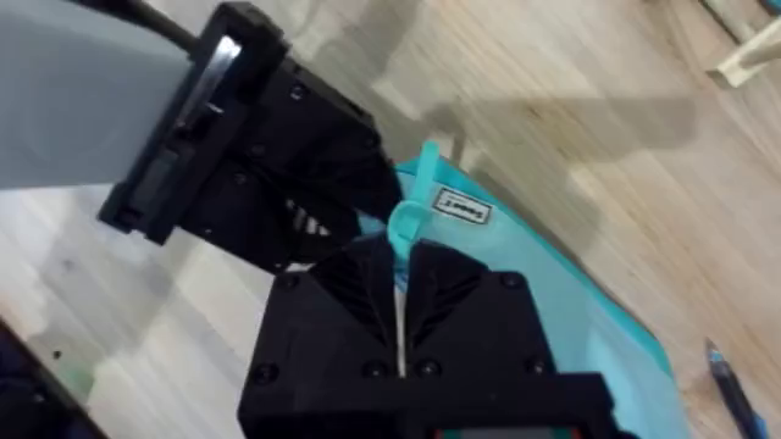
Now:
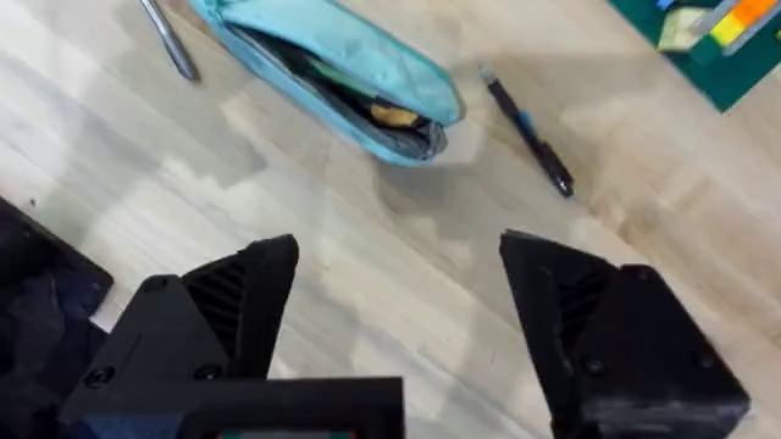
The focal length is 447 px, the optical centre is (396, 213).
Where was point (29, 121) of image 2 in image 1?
[79, 259]
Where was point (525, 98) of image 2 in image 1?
[759, 398]
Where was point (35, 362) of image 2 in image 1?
out of view
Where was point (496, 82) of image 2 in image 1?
[726, 373]
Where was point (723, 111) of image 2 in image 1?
out of view
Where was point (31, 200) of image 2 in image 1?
[55, 351]
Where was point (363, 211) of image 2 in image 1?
out of view
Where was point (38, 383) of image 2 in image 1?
out of view
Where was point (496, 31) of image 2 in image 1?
[737, 304]
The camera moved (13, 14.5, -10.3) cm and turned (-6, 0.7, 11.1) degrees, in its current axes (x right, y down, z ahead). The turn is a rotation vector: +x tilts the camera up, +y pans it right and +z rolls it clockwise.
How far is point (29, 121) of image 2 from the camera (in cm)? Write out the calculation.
Match in image 1: (79, 259)
Lens distortion: small
Without the rotation = (79, 259) rotated by (6, -0.7, -11.1) degrees = (85, 273)
Disparity in y = 273 − 121 = 152 px
Pixels from centre = 273 − 213 = 60 px
Depth = (focal length × move down − pixels from centre × move ahead) / disparity = (447 × 14.5 − 60 × (-10.3)) / 152 = (6481.5 − (-618)) / 152 = 7099.5 / 152 = 46.7 cm
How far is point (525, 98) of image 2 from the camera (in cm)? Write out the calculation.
Match in image 1: (759, 398)
Lens distortion: small
Without the rotation = (759, 398) rotated by (6, -0.7, -11.1) degrees = (763, 275)
Disparity in x = 763 − 525 = 238 px
Pixels from centre = 763 − 396 = 367 px
Depth = (focal length × move right − pixels from centre × move ahead) / disparity = (447 × 13 − 367 × (-10.3)) / 238 = (5811 − (-3780.1)) / 238 = 9591.1 / 238 = 40.3 cm
